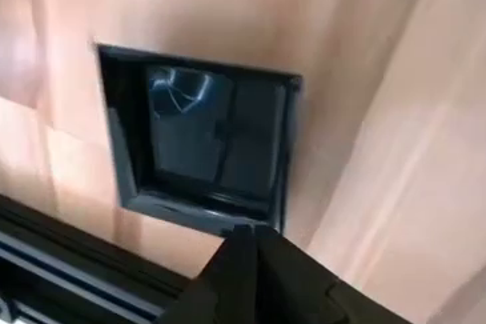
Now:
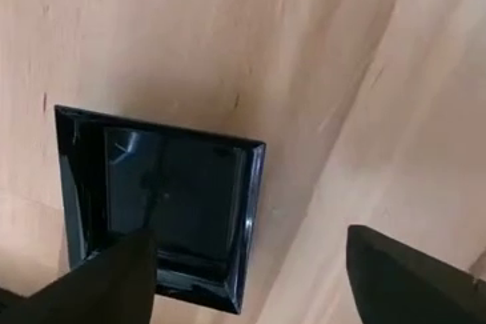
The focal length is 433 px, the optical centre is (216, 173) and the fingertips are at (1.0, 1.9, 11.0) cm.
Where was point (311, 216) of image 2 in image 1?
[358, 154]
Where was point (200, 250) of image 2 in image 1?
[251, 190]
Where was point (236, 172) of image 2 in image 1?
[276, 109]
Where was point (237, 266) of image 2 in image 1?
[279, 205]
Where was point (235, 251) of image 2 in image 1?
[276, 189]
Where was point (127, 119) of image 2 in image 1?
[168, 56]
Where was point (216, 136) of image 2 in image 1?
[255, 71]
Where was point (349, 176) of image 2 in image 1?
[399, 112]
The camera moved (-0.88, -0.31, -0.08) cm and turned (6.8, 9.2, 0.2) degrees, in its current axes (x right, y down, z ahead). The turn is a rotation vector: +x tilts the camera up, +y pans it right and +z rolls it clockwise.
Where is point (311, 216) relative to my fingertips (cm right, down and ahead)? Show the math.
Match in image 1: (358, 154)
Lens distortion: small
Corrected for the turn = (358, 154) rotated by (-6.8, -9.2, -0.2) degrees = (284, 205)
Disparity in x = 284 − 311 = -27 px
Pixels from centre = 284 − 216 = 68 px
Depth = (focal length × move right − pixels from centre × move ahead) ÷ disparity = (433 × (-0.88) − 68 × (-0.08)) ÷ (-27) = (-381.04 − (-5.44)) ÷ (-27) = -375.6 ÷ (-27) = 13.9 cm
Right of the camera = (x − centre x) × depth ÷ focal length = (311 − 216) × 13.9 ÷ 433 = 3.0 cm
Down from the camera = (y − centre y) × depth ÷ focal length = (216 − 173) × 13.9 ÷ 433 = 1.4 cm
Offset = (right, down, depth) − fingertips = (3.0, 1.4, 13.9) − (1.0, 1.9, 11.0) = (2.0, -0.5, 2.9) cm
Between the fingers? no
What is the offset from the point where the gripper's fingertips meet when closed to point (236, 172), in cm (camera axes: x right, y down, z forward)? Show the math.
Match in image 1: (276, 109)
Lens distortion: small
Corrected for the turn = (276, 109) rotated by (-6.8, -9.2, -0.2) degrees = (206, 161)
Disparity in x = 206 − 236 = -30 px
Pixels from centre = 206 − 216 = -10 px
Depth = (focal length × move right − pixels from centre × move ahead) ÷ disparity = (433 × (-0.88) − (-10) × (-0.08)) ÷ (-30) = (-381.04 − 0.8) ÷ (-30) = -381.84 ÷ (-30) = 12.7 cm
Right of the camera = (x − centre x) × depth ÷ focal length = (236 − 216) × 12.7 ÷ 433 = 0.6 cm
Down from the camera = (y − centre y) × depth ÷ focal length = (172 − 173) × 12.7 ÷ 433 = 0.0 cm
Offset = (right, down, depth) − fingertips = (0.6, 0.0, 12.7) − (1.0, 1.9, 11.0) = (-0.4, -1.9, 1.7) cm
Between the fingers? no
